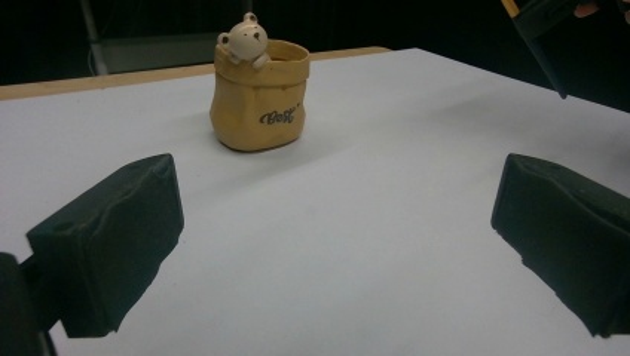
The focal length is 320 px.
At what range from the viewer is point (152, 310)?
0.511 feet

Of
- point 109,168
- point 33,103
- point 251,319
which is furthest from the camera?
point 33,103

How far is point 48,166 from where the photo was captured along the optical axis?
0.238 metres

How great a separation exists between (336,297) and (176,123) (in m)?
0.233

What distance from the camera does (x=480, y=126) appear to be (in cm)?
38.3

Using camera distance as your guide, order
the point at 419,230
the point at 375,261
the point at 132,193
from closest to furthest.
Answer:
1. the point at 132,193
2. the point at 375,261
3. the point at 419,230

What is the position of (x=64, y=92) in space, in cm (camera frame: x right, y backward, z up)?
(-28.9, -36.9, 9.9)

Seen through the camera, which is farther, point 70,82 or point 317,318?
point 70,82

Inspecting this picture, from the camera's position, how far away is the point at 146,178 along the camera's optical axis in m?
0.070

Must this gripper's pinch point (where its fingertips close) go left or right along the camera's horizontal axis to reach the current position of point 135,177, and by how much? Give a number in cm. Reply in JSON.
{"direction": "left", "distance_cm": 4.3}

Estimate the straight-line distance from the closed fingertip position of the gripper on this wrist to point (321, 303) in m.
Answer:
0.093

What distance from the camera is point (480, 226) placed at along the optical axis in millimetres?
234

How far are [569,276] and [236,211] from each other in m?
0.187

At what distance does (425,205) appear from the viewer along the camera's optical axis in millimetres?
247

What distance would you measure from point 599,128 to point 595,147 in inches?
3.07

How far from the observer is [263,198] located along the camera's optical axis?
0.235 metres

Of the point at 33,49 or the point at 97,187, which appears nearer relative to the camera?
the point at 97,187

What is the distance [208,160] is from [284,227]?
9.8 centimetres

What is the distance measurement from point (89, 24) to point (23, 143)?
1.427 meters

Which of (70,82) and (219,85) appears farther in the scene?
(70,82)

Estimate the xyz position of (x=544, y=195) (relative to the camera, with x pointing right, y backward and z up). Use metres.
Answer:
(0.051, -0.071, -0.004)

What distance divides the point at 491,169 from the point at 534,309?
0.504 feet

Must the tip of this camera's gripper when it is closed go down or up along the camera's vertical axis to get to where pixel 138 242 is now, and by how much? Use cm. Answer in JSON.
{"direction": "down", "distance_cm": 1.8}

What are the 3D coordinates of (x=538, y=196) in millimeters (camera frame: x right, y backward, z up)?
(50, -72, -4)

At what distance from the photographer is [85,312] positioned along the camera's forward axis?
0.057m

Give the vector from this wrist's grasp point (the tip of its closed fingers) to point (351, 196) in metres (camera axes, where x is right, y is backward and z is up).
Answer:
(0.023, -0.139, -0.019)

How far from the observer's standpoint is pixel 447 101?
0.444 meters
